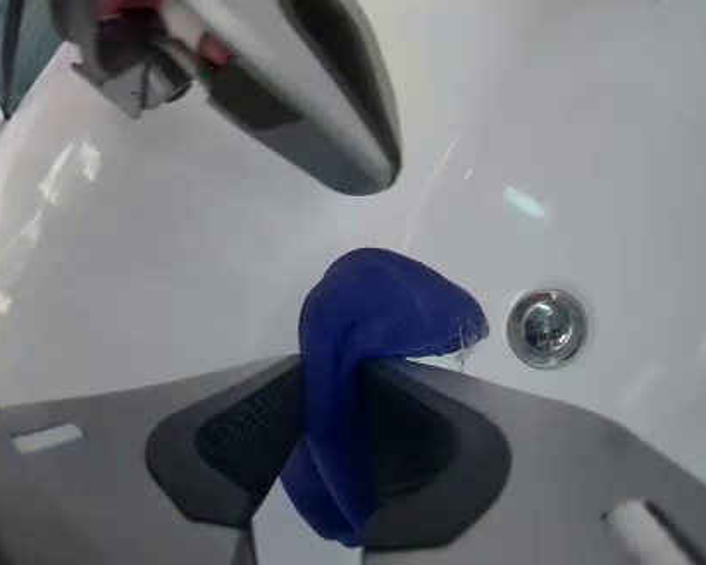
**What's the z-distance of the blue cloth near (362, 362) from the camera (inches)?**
4.2 in

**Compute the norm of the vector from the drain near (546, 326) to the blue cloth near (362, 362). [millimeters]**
184 mm

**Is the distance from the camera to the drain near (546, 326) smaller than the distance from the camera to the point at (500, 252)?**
yes

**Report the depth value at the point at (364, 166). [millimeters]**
83 mm

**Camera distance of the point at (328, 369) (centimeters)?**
11.0 cm

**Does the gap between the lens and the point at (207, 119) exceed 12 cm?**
yes

